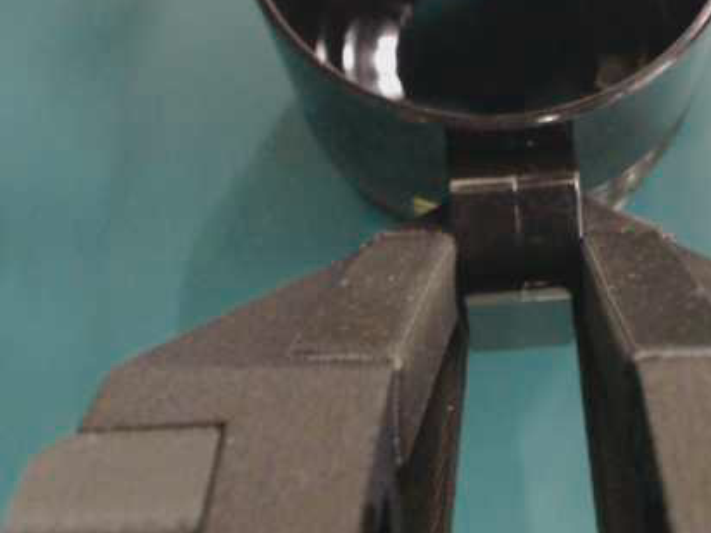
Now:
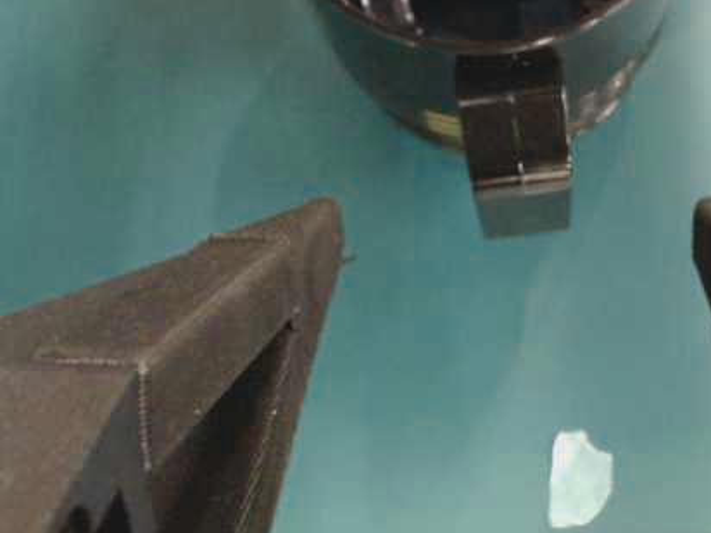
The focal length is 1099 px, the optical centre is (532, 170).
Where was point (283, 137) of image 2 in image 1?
[251, 223]
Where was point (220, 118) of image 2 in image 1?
[179, 199]
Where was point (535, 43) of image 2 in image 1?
[544, 120]
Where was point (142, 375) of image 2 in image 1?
on the gripper
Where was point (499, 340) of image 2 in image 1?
[489, 467]
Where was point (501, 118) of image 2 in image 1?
[501, 206]
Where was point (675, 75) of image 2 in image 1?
[697, 165]
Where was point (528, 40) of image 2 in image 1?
[536, 116]
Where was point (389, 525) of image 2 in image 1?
out of view
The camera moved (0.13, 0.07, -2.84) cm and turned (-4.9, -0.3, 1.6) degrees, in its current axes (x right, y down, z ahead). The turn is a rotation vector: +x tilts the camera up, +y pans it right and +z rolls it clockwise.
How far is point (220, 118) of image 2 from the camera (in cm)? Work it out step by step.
Same point in image 1: (179, 199)
Lens distortion: small
Without the rotation = (179, 199) rotated by (4.9, 0.3, -1.6) degrees = (185, 115)
Disparity in x = 185 − 220 = -35 px
Pixels from centre = 185 − 532 = -347 px
Depth = (focal length × move right − pixels from centre × move ahead) / disparity = (1099 × 0.13 − (-347) × (-2.84)) / (-35) = (142.87 − 985.48) / (-35) = -842.61 / (-35) = 24.1 cm
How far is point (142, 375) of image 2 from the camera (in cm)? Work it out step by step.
Same point in image 1: it moves with the camera, so can't triangulate
Estimated depth ≈ 9.4 cm
